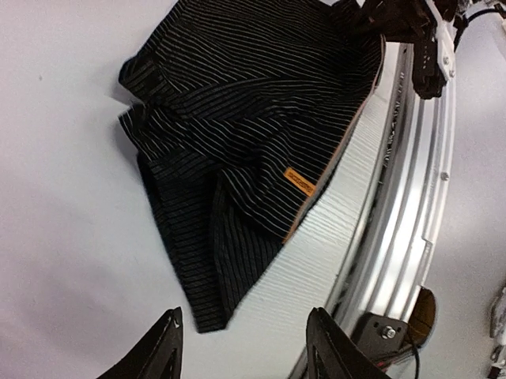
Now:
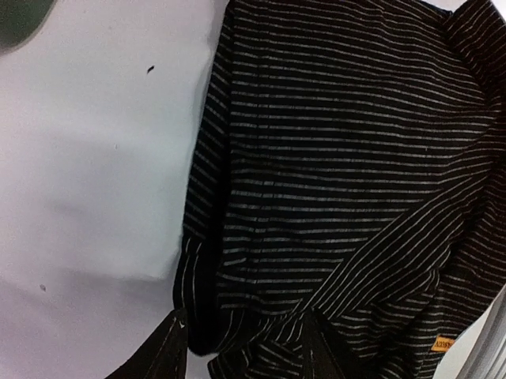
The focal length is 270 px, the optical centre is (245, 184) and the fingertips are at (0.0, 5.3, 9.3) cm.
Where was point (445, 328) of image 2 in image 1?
[296, 164]
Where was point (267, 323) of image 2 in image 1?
[164, 83]
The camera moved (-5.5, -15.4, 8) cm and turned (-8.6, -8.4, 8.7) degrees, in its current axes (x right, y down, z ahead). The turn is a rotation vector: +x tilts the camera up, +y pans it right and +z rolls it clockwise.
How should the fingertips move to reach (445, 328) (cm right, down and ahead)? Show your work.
In image 1: (296, 164)
Lens distortion: too large to triangulate
Estimated depth ≈ 12.1 cm
Right of the camera ≈ 12.7 cm
Down from the camera ≈ 9.1 cm
From the fingertips = (right, down, depth) - fingertips = (12.7, 9.1, 12.1) - (0.0, 5.3, 9.3) = (12.7, 3.8, 2.8) cm
If I closed now, would that point be between the fingertips? no
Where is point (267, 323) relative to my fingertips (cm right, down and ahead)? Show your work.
In image 1: (164, 83)
Lens distortion: too large to triangulate
Estimated depth ≈ 11.1 cm
Right of the camera ≈ 1.0 cm
Down from the camera ≈ 6.3 cm
From the fingertips = (right, down, depth) - fingertips = (1.0, 6.3, 11.1) - (0.0, 5.3, 9.3) = (1.0, 1.0, 1.8) cm
If I closed now, would that point be between the fingertips? maybe
